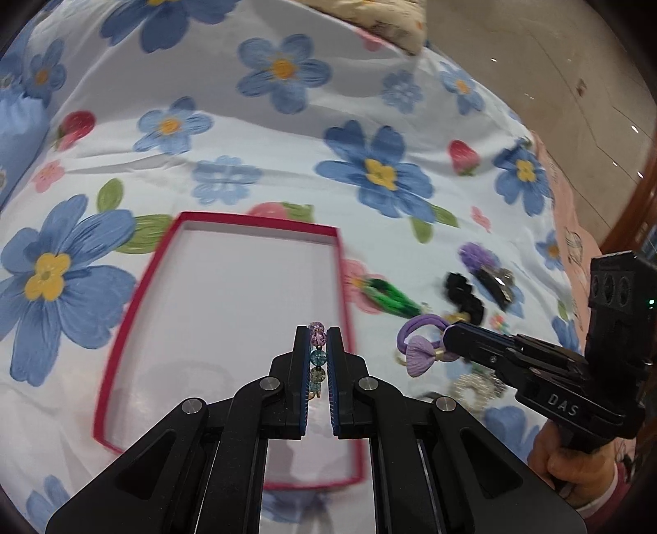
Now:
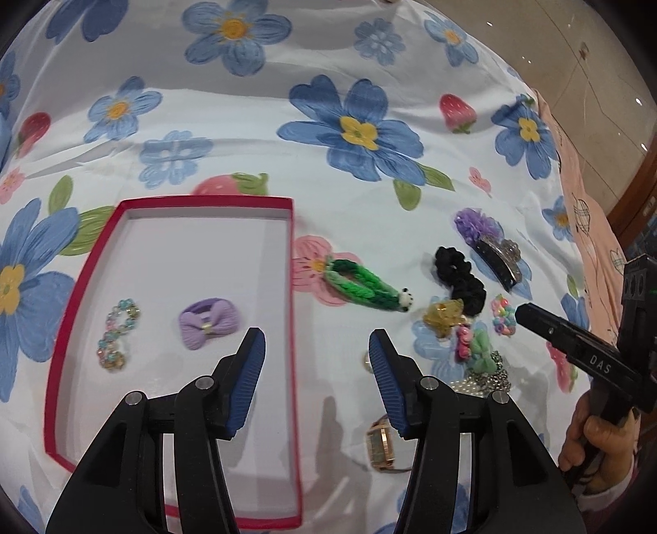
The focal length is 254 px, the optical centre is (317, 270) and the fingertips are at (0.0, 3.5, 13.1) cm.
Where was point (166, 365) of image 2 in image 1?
[229, 360]
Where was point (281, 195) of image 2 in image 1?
[327, 224]
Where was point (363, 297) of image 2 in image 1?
[395, 307]
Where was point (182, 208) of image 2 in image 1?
[239, 225]
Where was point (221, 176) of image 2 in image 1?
[272, 203]
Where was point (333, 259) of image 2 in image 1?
[370, 278]
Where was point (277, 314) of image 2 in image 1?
[329, 318]
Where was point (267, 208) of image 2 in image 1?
[316, 234]
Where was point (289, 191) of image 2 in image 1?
[330, 221]
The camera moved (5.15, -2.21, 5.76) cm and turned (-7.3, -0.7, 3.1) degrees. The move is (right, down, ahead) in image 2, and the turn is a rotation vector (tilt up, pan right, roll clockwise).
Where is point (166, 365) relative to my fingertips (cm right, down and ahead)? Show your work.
Same point in image 1: (229, 360)
Lens distortion: too large to triangulate
Estimated depth ≈ 16.7 cm
Right of the camera ≈ -12.1 cm
Down from the camera ≈ 7.6 cm
From the fingertips = (right, down, depth) - fingertips = (-12.1, 7.6, 16.7) - (0.0, 3.5, 13.1) = (-12.1, 4.1, 3.6) cm
If I closed now, would that point be between the fingertips? no
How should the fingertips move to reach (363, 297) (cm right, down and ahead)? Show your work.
Same point in image 1: (395, 307)
Lens distortion: too large to triangulate
Estimated depth ≈ 22.7 cm
Right of the camera = (x - centre x) · depth / focal length = (363 - 317) · 22.7 / 254 = 4.1 cm
Down from the camera = (y - centre y) · depth / focal length = (297 - 270) · 22.7 / 254 = 2.4 cm
From the fingertips = (right, down, depth) - fingertips = (4.1, 2.4, 22.7) - (0.0, 3.5, 13.1) = (4.1, -1.1, 9.6) cm
If I closed now, would that point be between the fingertips? no
